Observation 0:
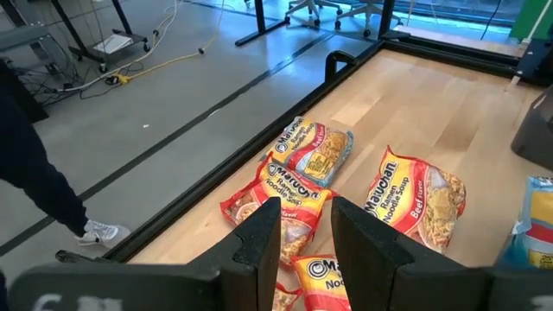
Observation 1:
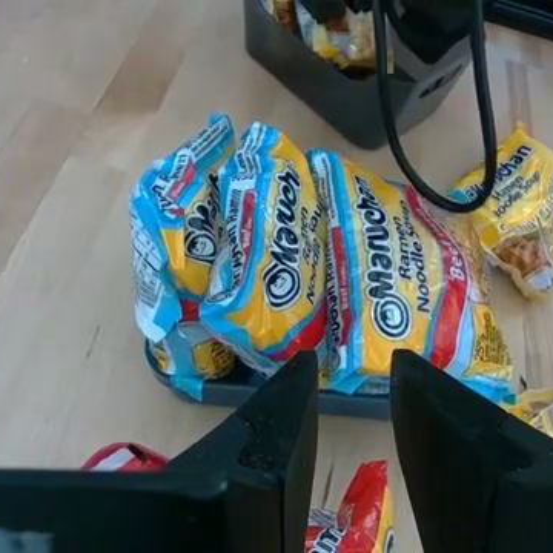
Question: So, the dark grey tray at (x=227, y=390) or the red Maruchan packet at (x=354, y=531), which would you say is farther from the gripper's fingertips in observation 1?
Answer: The dark grey tray

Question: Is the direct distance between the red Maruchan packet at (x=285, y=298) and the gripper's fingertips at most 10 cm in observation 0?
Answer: No

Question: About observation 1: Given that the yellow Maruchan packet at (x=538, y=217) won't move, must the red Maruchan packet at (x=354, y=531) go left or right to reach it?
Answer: Right

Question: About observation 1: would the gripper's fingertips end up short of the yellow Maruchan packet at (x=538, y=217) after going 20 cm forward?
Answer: Yes

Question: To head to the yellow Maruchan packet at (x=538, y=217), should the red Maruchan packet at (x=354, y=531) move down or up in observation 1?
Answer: Up

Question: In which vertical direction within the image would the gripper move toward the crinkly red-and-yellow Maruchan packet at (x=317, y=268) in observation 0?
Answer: Down

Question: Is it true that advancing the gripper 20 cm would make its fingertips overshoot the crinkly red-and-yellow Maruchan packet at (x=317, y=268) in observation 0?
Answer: Yes

